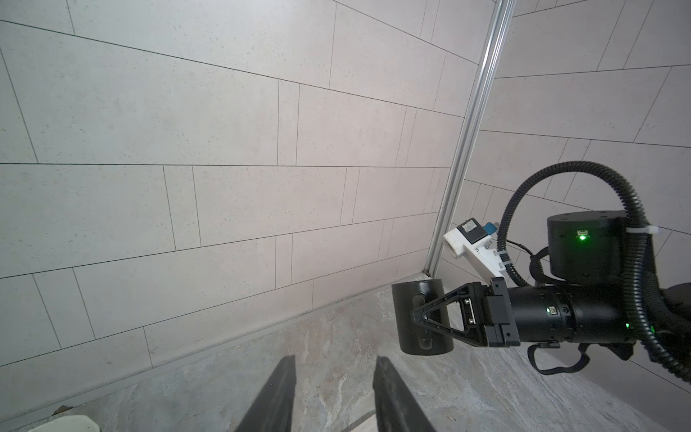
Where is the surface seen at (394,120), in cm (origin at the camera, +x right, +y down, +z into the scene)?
(14.2, -23.8, 56.1)

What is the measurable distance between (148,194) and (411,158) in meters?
0.568

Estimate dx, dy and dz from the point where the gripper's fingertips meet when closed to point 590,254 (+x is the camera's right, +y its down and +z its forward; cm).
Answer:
(24.6, -2.9, 13.5)

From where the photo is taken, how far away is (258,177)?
0.438m

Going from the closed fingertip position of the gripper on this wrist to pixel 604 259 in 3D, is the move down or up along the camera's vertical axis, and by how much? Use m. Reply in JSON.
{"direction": "up", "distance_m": 0.026}

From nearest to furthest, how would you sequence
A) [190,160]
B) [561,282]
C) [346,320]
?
[561,282], [190,160], [346,320]

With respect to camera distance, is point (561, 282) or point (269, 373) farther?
point (269, 373)

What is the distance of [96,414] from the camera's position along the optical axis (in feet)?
1.152

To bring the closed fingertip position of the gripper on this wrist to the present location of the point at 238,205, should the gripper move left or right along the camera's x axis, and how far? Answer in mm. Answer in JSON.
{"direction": "left", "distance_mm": 171}

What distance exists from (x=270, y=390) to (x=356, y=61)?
20.54 inches

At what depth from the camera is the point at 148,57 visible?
1.002ft

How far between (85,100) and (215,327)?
393 millimetres

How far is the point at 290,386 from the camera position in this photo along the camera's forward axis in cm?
8.0

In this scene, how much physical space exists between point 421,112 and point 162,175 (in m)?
0.564

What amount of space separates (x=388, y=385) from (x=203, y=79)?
41.7 cm

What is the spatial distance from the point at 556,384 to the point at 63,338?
2.868 feet

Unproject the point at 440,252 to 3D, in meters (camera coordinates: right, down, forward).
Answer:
(0.365, 0.073, 0.823)

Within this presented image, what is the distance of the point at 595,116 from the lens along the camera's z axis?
1.670ft

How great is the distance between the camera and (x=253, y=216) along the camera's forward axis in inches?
18.10

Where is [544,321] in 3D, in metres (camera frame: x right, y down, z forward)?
(0.221, 0.089, 0.252)

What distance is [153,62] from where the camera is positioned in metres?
0.309

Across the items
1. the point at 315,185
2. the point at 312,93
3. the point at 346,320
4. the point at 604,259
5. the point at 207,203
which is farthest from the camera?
the point at 346,320

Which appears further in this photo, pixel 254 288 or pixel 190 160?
pixel 254 288

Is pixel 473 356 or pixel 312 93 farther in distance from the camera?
pixel 473 356

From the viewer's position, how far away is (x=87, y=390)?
0.396 metres

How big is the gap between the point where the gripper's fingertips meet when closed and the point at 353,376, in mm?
413

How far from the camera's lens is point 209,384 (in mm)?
410
